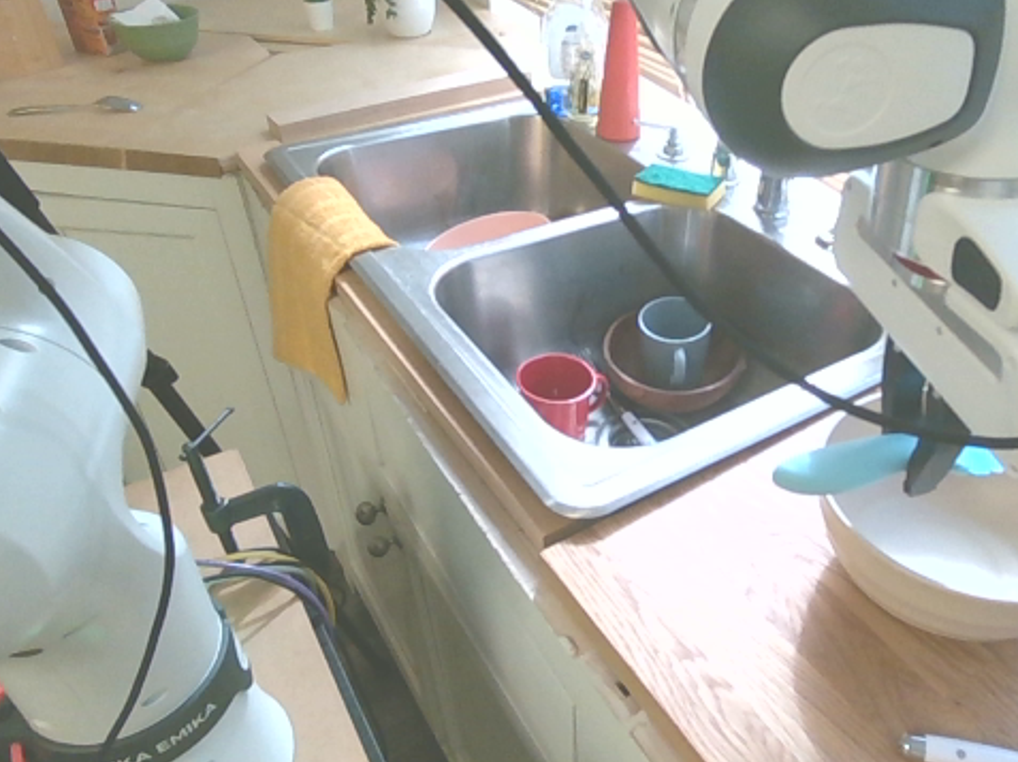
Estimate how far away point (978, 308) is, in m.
0.359
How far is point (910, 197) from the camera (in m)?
0.370
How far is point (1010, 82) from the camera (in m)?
0.321
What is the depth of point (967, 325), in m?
0.391
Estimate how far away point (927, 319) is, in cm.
42.1
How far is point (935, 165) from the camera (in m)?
0.357
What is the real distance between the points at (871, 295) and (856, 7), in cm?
22.3
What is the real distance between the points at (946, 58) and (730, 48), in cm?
7.5
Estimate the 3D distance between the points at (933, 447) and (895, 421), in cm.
3.5
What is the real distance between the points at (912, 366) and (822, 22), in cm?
24.2
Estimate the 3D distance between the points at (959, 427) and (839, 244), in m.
0.128
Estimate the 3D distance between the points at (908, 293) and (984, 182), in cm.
9.6
